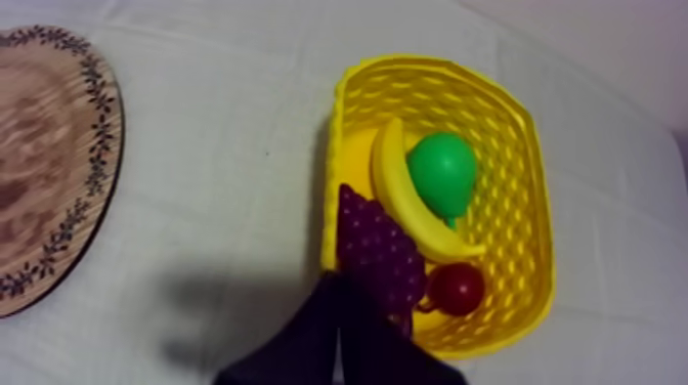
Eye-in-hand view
[request] How far is the surface at (202, 191) located from the green pear near (442, 172)?
Options: 20.1 centimetres | 9.5 centimetres
[reply] 20.1 centimetres
[request] what is distance of the yellow basket near (511, 117) to the camera
Options: 67.1 centimetres | 32.0 centimetres
[reply] 32.0 centimetres
[request] Quick one: depth of the small red fruit near (457, 289)?
Options: 30.2 centimetres | 66.2 centimetres
[reply] 30.2 centimetres
[request] Depth of the green pear near (442, 172) from the viewer?
Options: 32.8 centimetres | 5.8 centimetres | 18.4 centimetres | 10.3 centimetres
[reply] 32.8 centimetres
[request] How far is the surface at (528, 206) from where the picture was taken?
Options: 14.9 centimetres | 7.3 centimetres | 62.5 centimetres | 30.5 centimetres
[reply] 30.5 centimetres
